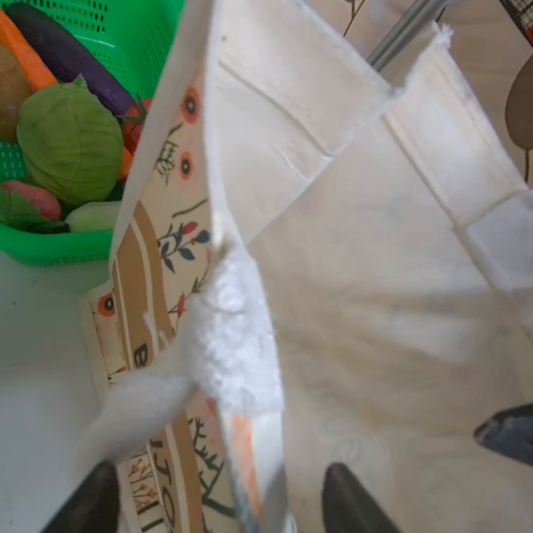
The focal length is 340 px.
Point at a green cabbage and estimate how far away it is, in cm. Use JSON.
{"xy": [70, 140], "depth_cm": 28.9}
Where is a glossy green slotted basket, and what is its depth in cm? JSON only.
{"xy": [118, 14], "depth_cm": 45.3}
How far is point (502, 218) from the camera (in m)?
0.164
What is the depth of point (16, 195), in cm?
24.4
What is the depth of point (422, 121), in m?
0.152
